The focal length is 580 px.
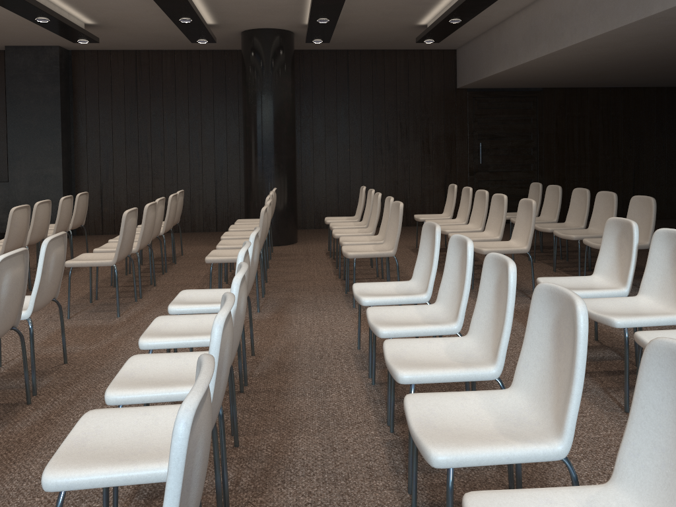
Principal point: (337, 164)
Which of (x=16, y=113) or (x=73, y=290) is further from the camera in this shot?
(x=16, y=113)

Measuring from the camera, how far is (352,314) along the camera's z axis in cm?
486

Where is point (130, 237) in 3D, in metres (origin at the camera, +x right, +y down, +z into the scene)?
(-1.82, 0.64, 5.07)

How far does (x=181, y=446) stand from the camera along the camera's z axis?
1.10 meters

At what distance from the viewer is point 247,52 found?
843 centimetres

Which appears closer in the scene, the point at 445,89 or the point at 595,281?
the point at 595,281

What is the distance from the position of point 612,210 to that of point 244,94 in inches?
203

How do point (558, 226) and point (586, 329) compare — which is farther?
point (558, 226)

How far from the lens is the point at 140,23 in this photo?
788 centimetres

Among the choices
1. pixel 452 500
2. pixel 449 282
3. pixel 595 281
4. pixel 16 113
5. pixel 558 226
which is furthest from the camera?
pixel 16 113

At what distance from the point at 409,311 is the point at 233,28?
6.07m

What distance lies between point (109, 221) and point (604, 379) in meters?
8.50

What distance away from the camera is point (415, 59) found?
10296 mm

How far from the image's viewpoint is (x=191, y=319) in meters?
3.17

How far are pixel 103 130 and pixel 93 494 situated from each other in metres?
8.32

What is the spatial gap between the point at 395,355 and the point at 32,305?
7.10 ft

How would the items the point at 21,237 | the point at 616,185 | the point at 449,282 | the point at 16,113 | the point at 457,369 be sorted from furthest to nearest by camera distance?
the point at 616,185 > the point at 16,113 > the point at 21,237 > the point at 449,282 > the point at 457,369

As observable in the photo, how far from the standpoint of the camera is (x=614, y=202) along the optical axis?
5.98m

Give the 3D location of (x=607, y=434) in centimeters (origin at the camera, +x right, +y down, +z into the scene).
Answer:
(129, 129, 276)

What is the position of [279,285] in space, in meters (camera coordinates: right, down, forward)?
(-0.60, 1.25, 5.95)

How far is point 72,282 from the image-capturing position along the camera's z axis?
623cm

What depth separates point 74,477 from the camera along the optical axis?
5.38ft

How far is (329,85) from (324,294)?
17.5ft
